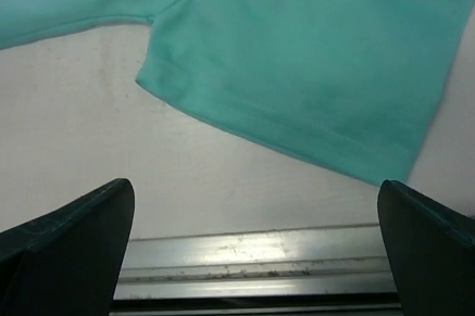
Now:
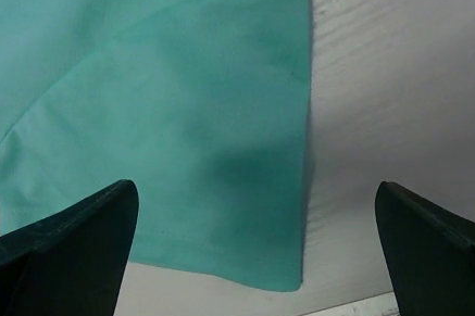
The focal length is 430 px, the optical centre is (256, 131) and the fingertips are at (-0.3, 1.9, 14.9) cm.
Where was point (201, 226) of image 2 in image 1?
[335, 115]
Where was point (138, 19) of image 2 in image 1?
out of view
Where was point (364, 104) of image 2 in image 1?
out of view
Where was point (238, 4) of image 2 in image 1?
out of view
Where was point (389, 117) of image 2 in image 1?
out of view
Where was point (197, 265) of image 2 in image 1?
[310, 152]
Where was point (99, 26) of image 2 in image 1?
out of view
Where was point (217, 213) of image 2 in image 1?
[354, 107]
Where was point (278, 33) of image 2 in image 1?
out of view
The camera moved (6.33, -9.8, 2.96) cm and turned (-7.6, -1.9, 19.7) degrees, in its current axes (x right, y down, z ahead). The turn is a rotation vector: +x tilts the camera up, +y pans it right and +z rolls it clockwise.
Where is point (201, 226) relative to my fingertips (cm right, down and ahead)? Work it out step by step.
Match in image 1: (335, 115)
Lens distortion: small
With the camera's turn undone = (335, 115) rotated by (7.6, 1.9, -19.7) degrees = (331, 29)
Disparity in y = 29 - 226 = -197 px
Pixels from centre = 29 - 131 = -102 px
Depth = (focal length * move down - pixels from centre * move ahead) / disparity = (430 * (-9.8) - (-102) * 2.96) / (-197) = (-4214 - (-301.92)) / (-197) = -3912.08 / (-197) = 19.9 cm
Right of the camera = (x - centre x) * depth / focal length = (201 - 256) * 19.9 / 430 = -2.5 cm
Down from the camera = (y - centre y) * depth / focal length = (226 - 131) * 19.9 / 430 = 4.4 cm
From the fingertips = (right, down, depth) - fingertips = (-2.5, 4.4, 19.9) - (-0.3, 1.9, 14.9) = (-2.2, 2.5, 5.0) cm
Between the fingers? no
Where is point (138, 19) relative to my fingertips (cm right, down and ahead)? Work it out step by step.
Match in image 1: out of view, so can't triangulate
Depth: about 18.7 cm
Right of the camera = (x - centre x) * depth / focal length = (138 - 256) * 18.7 / 430 = -5.1 cm
Down from the camera = (y - centre y) * depth / focal length = (19 - 131) * 18.7 / 430 = -4.9 cm
From the fingertips = (right, down, depth) - fingertips = (-5.1, -4.9, 18.7) - (-0.3, 1.9, 14.9) = (-4.8, -6.8, 3.8) cm
Between the fingers? no
